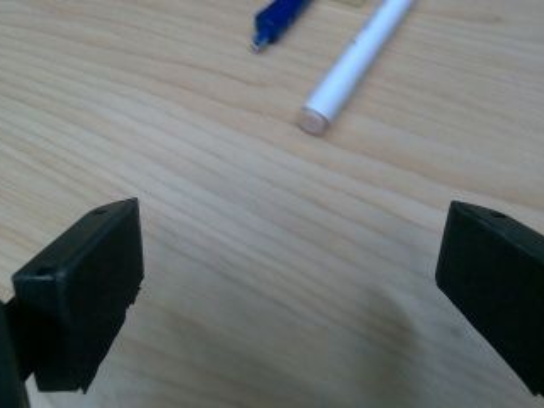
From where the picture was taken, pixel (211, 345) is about 10.6 centimeters away.
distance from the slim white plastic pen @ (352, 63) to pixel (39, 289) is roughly 14.1 centimeters
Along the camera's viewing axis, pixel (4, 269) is 11.5 centimeters out.
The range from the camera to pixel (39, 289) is 5.9 centimeters.
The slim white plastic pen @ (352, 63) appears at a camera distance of 15.6 centimeters.
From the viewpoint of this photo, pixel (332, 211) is 13.0 centimeters away.
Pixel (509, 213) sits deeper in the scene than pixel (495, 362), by 2.6 centimeters.
